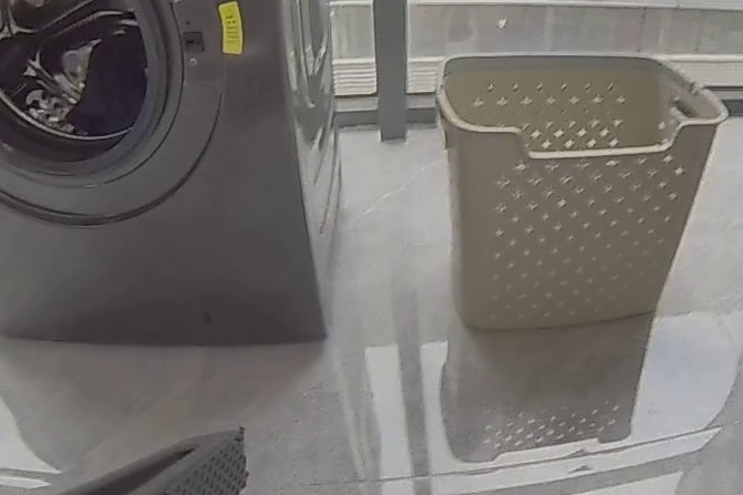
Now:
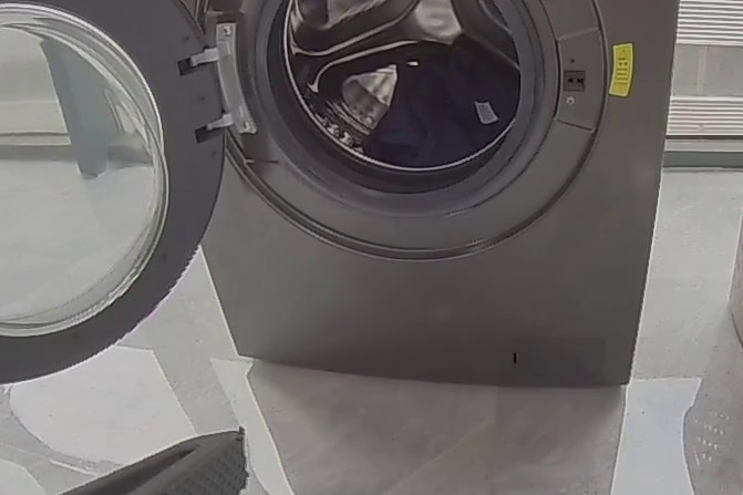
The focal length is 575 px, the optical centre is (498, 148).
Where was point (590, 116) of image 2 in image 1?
[214, 75]
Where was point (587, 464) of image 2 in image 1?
[277, 417]
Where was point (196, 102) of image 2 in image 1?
out of view
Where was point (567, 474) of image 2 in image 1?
[257, 427]
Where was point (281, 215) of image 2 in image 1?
out of view
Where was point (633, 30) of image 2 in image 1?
out of view
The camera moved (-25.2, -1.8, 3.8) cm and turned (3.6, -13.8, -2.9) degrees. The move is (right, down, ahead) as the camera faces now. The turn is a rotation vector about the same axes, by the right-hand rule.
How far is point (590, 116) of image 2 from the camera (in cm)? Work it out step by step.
In image 1: (214, 75)
Lens distortion: too large to triangulate
Depth by eye ≈ 59.8 cm
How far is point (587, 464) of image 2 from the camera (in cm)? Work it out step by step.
In image 1: (277, 417)
Lens distortion: too large to triangulate
Depth by eye ≈ 67.5 cm
